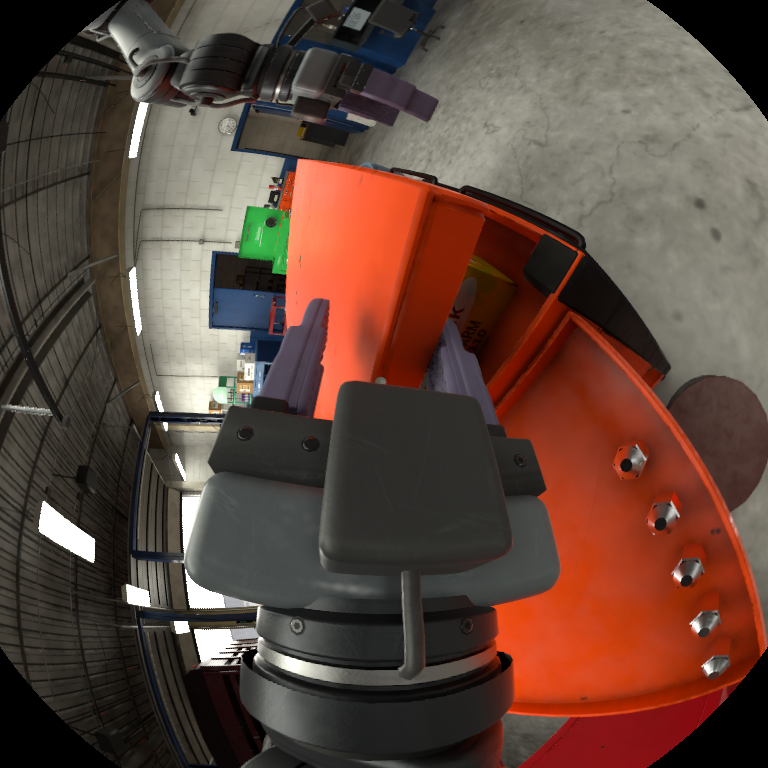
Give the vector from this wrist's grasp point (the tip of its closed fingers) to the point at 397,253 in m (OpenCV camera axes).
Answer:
(0.007, -0.021, -0.052)

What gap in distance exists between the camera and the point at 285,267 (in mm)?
3025

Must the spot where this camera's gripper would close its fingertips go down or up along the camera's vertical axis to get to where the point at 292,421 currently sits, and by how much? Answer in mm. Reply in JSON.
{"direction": "down", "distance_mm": 41}

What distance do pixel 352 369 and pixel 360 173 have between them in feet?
0.41

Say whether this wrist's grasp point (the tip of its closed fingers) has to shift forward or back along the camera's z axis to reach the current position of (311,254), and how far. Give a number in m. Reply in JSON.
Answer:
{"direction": "forward", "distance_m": 0.162}

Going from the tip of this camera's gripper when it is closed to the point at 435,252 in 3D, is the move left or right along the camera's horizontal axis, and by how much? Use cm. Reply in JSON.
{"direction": "right", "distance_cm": 2.2}

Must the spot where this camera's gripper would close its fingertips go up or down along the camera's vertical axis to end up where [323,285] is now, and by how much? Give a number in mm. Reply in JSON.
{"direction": "up", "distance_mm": 62}

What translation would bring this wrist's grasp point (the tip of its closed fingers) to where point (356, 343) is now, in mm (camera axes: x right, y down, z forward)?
(-14, 7, 7)

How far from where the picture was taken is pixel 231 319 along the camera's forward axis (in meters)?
5.00

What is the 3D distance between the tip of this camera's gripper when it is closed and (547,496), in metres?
0.18

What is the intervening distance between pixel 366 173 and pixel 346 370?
0.13m

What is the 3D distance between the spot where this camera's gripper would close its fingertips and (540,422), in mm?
142

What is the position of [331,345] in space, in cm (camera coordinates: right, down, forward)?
(-4.4, -3.2, 22.9)

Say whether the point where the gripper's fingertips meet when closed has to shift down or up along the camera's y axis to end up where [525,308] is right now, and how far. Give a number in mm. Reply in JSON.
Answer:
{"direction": "up", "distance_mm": 50}

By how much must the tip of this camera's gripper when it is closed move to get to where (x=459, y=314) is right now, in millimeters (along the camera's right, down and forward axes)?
(79, -40, 119)

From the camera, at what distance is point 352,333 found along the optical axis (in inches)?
6.65

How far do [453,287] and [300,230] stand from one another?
0.45 meters

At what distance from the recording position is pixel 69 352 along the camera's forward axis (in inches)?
99.54

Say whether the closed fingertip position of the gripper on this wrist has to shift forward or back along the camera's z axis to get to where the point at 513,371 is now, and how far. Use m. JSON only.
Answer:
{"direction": "forward", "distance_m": 0.035}

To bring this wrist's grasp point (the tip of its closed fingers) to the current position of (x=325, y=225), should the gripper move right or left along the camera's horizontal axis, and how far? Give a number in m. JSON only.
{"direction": "left", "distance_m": 0.053}
